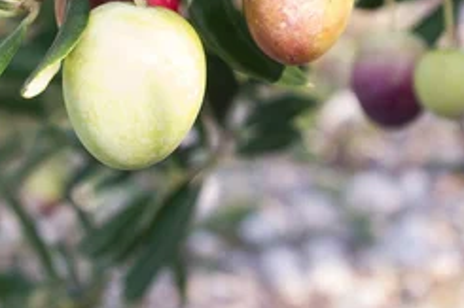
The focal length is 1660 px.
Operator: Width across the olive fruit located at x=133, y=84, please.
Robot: Roughly 1.9 cm.
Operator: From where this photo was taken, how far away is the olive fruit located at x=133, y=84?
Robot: Roughly 21.9 cm.
